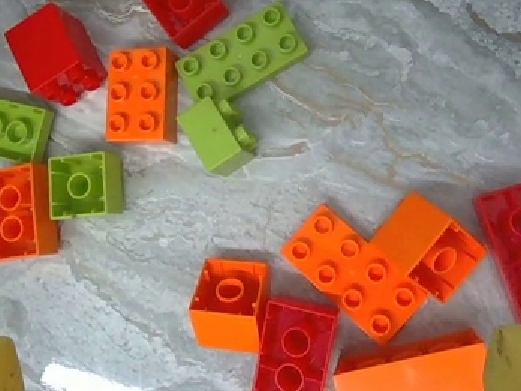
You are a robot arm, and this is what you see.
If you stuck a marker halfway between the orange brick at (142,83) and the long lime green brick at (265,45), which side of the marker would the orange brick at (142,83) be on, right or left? left
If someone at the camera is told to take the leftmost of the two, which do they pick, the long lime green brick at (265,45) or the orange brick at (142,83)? the orange brick
